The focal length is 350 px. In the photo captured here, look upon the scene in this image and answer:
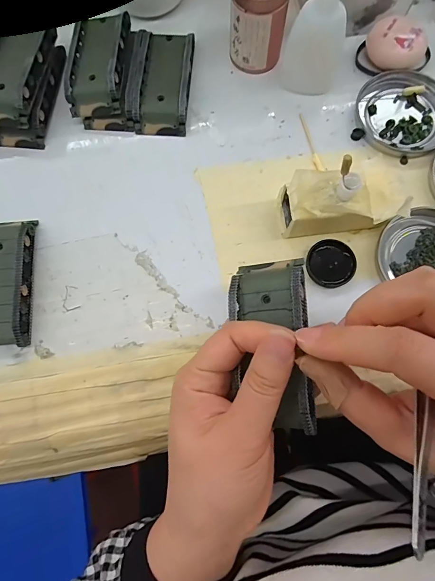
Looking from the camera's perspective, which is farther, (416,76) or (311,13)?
(416,76)

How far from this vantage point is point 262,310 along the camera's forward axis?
209 mm

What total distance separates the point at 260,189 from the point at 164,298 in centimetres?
11.6

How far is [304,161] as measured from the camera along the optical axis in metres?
0.29

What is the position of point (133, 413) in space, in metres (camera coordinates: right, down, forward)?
(-0.057, 0.083, 0.237)

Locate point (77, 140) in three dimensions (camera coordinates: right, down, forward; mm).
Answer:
(-119, -127, 300)

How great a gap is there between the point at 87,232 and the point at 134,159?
0.07 meters

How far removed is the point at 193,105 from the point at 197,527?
0.30 meters

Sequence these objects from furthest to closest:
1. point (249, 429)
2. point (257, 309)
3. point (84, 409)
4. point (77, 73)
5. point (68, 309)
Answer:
point (77, 73) > point (68, 309) > point (84, 409) > point (257, 309) > point (249, 429)

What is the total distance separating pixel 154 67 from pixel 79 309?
8.45 inches

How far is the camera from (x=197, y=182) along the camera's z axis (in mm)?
287

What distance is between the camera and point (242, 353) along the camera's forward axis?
19.1 centimetres

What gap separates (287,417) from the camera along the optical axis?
0.636 feet

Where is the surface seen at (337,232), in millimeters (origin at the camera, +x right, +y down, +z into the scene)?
(93, -45, 274)

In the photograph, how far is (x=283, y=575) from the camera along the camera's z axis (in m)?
0.19

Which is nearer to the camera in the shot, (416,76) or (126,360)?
(126,360)

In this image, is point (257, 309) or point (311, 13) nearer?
point (257, 309)

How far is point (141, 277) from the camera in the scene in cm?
26.8

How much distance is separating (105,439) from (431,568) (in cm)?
19.9

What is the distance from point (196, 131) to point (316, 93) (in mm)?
108

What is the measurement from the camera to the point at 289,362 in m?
0.17

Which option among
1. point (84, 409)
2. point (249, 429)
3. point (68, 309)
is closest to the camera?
point (249, 429)

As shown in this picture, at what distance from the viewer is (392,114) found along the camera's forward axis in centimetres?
29.7
